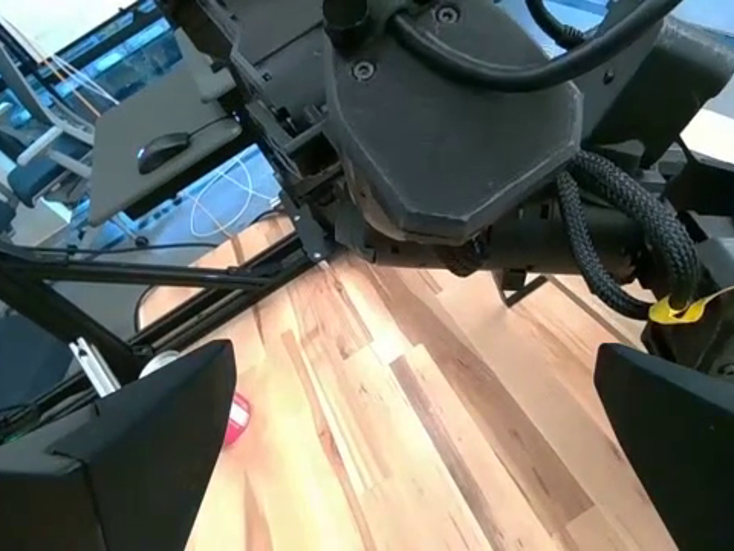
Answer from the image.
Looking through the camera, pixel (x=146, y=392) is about 8 centimeters away.
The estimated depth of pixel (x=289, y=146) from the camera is 19 centimeters.
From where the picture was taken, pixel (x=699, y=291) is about 15 centimeters away.
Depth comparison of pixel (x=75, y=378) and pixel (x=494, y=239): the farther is pixel (x=75, y=378).
